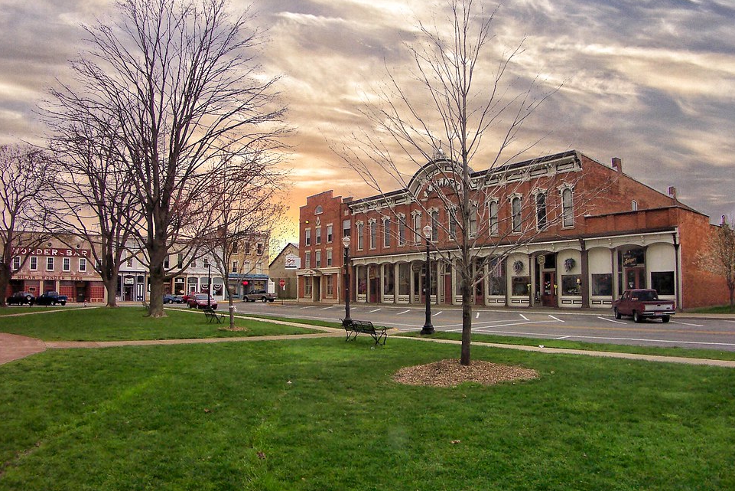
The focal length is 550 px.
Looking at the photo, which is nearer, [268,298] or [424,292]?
[424,292]

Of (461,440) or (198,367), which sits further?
(198,367)

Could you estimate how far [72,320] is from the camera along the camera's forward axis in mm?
24327

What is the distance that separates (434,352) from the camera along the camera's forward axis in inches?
578

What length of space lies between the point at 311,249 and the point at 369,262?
12694 millimetres

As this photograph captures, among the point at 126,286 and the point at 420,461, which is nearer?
the point at 420,461

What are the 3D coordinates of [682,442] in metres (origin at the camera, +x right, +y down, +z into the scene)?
(3.94, 2.46, 6.81)

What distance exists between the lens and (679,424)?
24.5 feet

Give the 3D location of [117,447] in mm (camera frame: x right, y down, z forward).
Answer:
(-3177, 2568, 7044)

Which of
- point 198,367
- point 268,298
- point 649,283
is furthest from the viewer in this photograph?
point 268,298

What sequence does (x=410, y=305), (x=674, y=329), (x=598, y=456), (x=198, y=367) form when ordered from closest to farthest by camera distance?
(x=598, y=456), (x=198, y=367), (x=674, y=329), (x=410, y=305)

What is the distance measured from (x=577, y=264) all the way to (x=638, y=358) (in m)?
28.5

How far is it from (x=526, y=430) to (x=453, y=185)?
667cm

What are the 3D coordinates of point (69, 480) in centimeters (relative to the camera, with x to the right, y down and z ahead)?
(-327, 258, 608)

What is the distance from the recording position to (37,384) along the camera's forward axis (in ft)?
30.6

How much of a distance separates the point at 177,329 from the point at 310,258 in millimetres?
49452

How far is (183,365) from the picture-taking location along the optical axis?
12023 mm

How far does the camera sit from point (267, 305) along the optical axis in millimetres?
60194

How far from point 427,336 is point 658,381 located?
37.3 feet

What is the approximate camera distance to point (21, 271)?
71615 millimetres

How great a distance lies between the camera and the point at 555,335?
21.3m

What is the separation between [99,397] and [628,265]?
35768mm

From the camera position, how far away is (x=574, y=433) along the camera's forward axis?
23.8 feet
